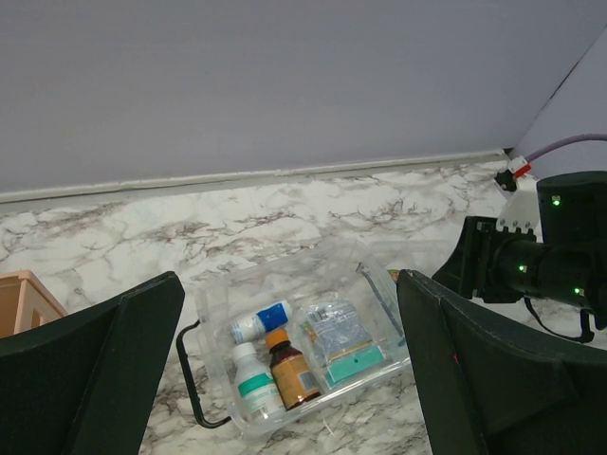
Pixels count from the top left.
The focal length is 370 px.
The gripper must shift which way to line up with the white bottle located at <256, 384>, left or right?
left
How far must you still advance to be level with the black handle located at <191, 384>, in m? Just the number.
0.055
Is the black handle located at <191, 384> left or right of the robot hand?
left
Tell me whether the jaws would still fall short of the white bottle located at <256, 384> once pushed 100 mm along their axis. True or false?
False.
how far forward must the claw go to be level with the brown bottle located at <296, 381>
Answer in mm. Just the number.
62
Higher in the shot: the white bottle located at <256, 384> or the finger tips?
The finger tips.
